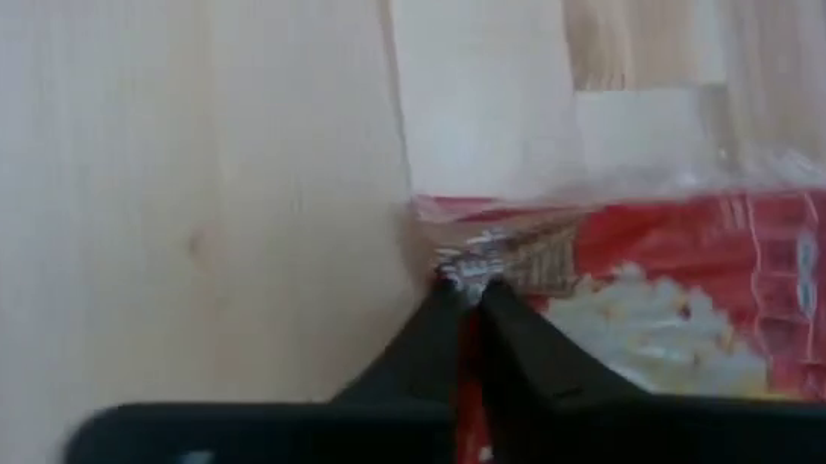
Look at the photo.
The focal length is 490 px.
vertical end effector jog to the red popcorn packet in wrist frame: 0.2 cm up
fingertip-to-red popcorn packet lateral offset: 5.4 cm right
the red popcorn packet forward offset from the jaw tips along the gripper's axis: 0.8 cm
